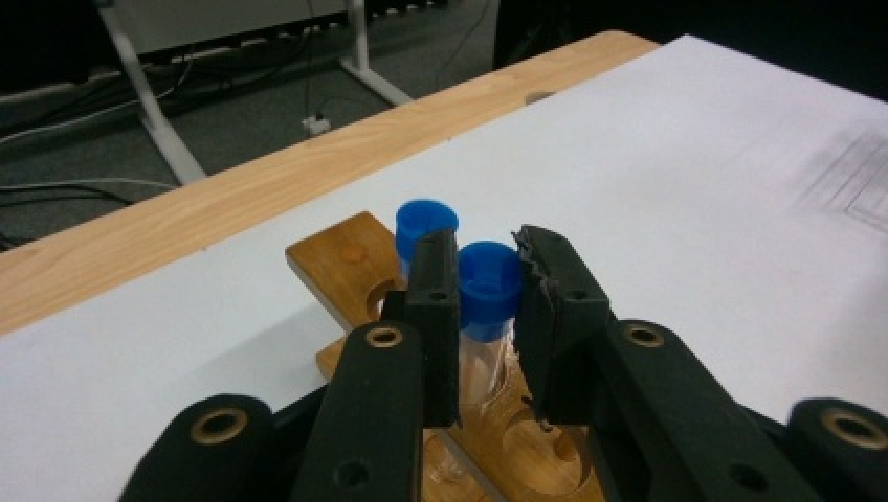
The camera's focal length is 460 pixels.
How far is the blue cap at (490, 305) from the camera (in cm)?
9.6
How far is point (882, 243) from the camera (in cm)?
30.7
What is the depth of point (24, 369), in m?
0.214
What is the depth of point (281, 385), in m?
0.215
